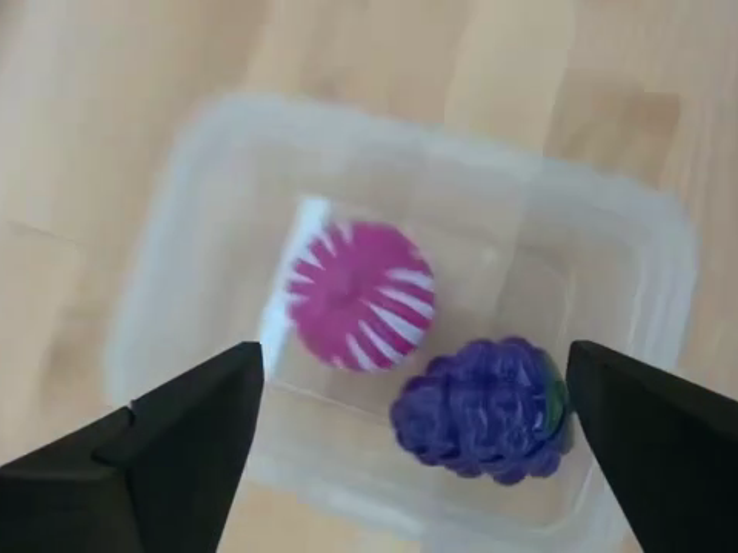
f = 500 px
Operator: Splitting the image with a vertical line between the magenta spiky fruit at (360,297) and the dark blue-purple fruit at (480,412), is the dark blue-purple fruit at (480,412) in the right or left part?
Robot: Right.
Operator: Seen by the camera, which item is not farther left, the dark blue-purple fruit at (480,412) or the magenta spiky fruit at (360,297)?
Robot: The dark blue-purple fruit.
